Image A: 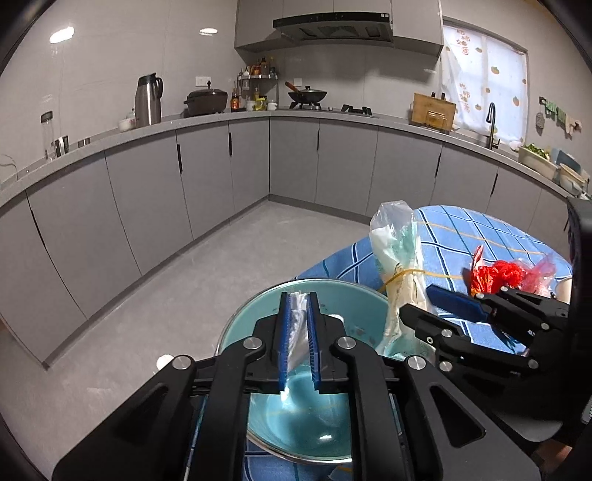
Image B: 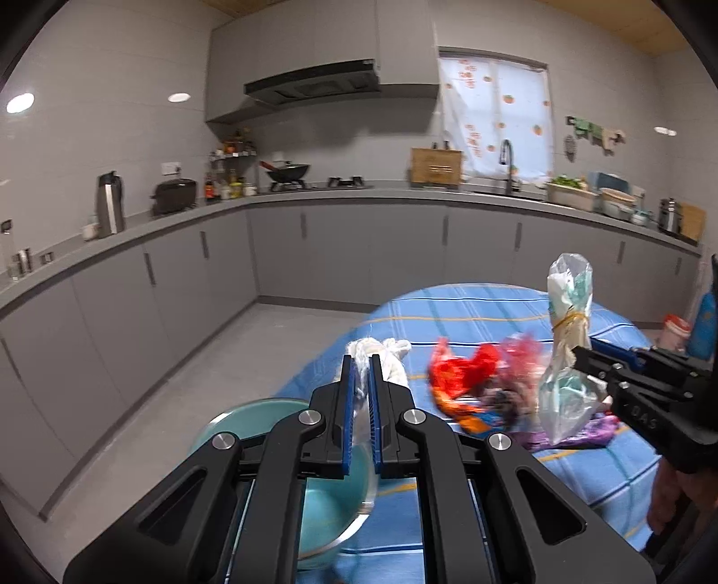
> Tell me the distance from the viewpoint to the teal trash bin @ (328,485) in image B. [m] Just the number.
0.388
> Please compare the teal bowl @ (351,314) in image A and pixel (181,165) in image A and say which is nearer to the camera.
teal bowl @ (351,314) in image A
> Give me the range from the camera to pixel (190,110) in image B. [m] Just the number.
1.470
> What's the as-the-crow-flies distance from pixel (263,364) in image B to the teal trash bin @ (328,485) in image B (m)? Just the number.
1.045
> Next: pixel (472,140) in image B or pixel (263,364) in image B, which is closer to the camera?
pixel (263,364) in image B
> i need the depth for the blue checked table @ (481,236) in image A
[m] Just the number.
0.379
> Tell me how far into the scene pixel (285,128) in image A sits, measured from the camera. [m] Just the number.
1.546
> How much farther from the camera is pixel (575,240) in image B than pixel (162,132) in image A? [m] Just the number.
0.415
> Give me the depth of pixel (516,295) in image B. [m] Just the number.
0.584
